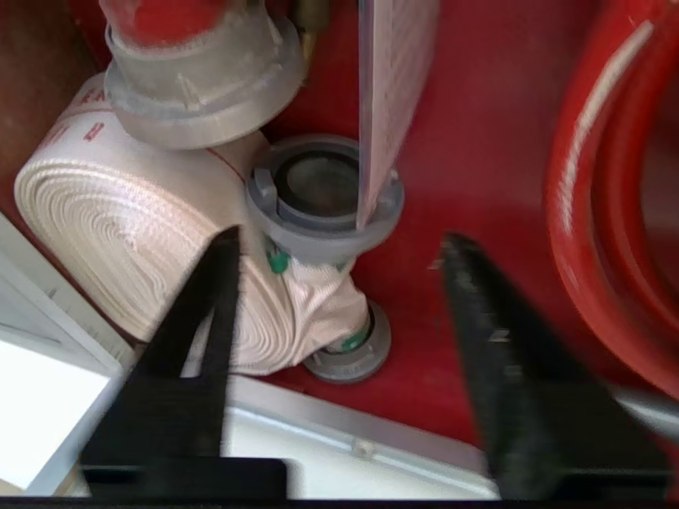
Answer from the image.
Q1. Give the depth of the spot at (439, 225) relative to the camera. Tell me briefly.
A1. Roughly 39.7 centimeters.

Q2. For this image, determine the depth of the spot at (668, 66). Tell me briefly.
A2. Roughly 17.7 centimeters.

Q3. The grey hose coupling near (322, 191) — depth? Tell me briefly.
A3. Its depth is about 33.6 centimeters.

